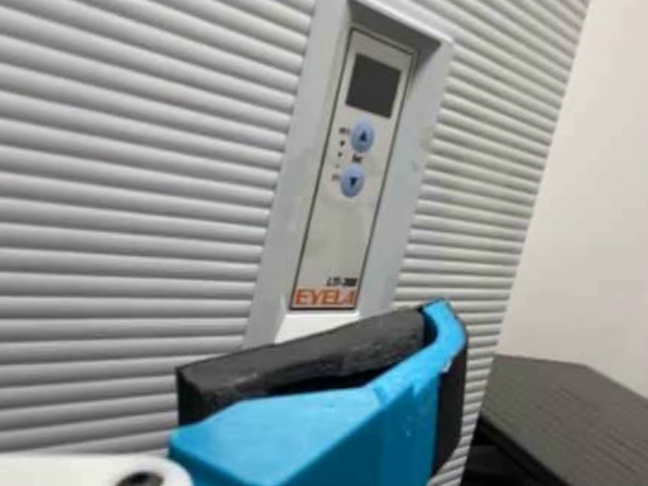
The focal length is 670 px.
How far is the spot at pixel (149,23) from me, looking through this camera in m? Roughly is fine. 0.20
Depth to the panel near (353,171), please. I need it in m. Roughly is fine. 0.27
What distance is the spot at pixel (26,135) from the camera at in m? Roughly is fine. 0.19
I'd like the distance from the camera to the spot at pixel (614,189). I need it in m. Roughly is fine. 0.90
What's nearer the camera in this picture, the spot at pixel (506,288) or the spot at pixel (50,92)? spot at pixel (50,92)
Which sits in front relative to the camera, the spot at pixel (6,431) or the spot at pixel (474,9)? spot at pixel (6,431)
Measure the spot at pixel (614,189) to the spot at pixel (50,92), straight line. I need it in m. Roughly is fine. 0.85
